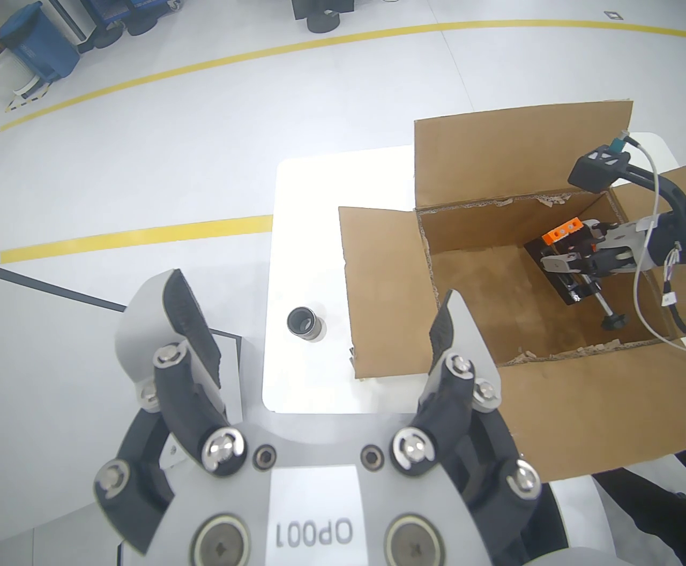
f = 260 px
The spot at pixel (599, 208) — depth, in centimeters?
Roughly 37.8 centimeters from the viewpoint.
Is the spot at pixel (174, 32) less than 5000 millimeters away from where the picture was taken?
Yes
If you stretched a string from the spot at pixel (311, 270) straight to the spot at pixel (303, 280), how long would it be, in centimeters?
roughly 2.7 centimeters
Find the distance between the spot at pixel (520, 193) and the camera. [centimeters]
I'd say 36.6 centimeters.
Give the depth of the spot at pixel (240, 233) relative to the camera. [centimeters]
Its depth is about 131.5 centimeters.
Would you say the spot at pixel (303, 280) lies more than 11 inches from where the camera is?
Yes
